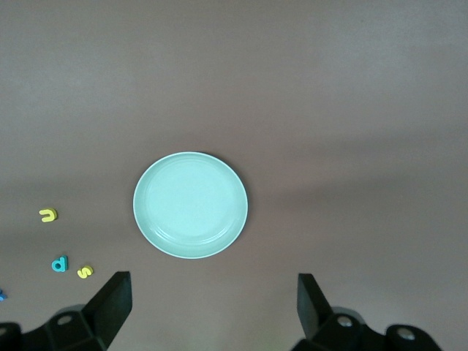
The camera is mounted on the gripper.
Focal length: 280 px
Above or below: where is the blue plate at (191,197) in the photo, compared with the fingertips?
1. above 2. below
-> 1. above
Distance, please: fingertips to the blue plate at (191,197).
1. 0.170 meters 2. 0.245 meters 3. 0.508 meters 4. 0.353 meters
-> 4. 0.353 meters
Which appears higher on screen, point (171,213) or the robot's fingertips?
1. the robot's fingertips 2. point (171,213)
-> 2. point (171,213)
